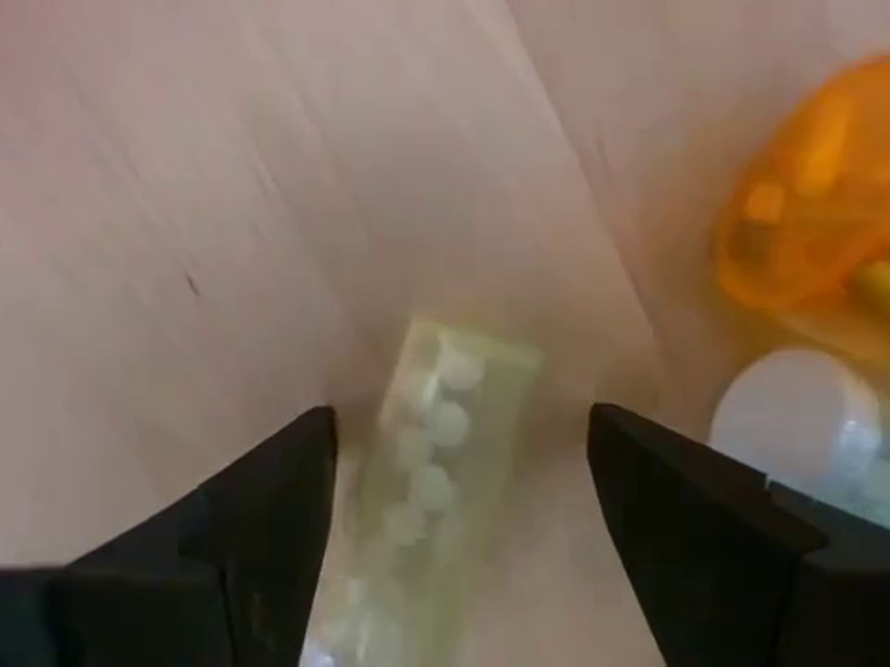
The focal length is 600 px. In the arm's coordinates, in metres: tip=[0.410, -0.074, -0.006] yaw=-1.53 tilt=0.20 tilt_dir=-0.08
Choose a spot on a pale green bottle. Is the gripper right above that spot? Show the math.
Pale green bottle: pixel (425, 454)
Where the gripper would land: (472, 435)
Error right in the image ≈ -0.009 m
Error up in the image ≈ -0.003 m
Image right, in the arm's axes = (cos(yaw), sin(yaw)) = (cos(-1.53), sin(-1.53)) = (0.041, -0.999)
Image up, in the arm's axes = (-sin(yaw), cos(yaw)) = (0.999, 0.041)
Move = error right × image right + error up × image up = -0.009 × (0.041, -0.999) + (-0.003) × (0.999, 0.041) = (-0.003, 0.009) m
New position = tip + move = (0.410, -0.074) + (-0.003, 0.009) = (0.407, -0.065) m
Distance to move = √((-0.003)² + 0.009²) = 0.009 m
Lined up (within 0.02 m)? 0.009 < 0.02, so yes
